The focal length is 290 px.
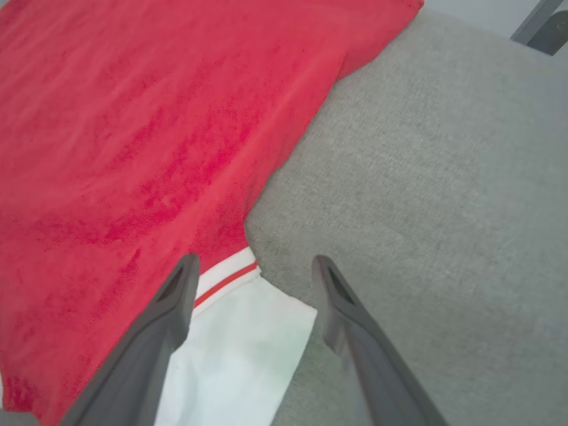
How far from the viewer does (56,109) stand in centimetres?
20.9

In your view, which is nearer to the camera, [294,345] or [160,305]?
[160,305]

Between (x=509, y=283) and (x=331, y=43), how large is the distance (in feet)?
0.680

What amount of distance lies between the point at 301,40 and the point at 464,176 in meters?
0.157

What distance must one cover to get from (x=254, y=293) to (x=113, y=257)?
98 mm

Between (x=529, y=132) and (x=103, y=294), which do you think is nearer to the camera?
(x=103, y=294)

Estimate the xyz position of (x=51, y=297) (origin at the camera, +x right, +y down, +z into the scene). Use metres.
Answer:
(-0.156, 0.057, 0.178)

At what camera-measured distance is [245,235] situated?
192mm

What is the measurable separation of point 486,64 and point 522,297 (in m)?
0.182

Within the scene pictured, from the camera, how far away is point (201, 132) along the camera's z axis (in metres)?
0.209

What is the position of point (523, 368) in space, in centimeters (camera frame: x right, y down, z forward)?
(14.0, 9.2, 18.3)

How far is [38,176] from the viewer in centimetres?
19.7

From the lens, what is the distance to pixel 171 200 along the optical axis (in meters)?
0.195

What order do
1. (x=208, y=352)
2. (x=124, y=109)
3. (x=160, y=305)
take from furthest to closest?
(x=124, y=109) → (x=208, y=352) → (x=160, y=305)

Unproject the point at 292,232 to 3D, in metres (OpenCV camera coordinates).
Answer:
(0.005, 0.013, 0.194)

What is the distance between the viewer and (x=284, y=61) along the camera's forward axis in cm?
22.9

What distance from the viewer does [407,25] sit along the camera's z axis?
0.844 ft

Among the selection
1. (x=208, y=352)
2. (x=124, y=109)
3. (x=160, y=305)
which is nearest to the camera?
(x=160, y=305)

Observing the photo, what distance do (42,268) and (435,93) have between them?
313 millimetres

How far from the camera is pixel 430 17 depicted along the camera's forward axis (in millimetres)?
266

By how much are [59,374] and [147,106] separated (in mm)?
197

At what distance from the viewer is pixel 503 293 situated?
0.194 m

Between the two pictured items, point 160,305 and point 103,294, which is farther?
point 103,294
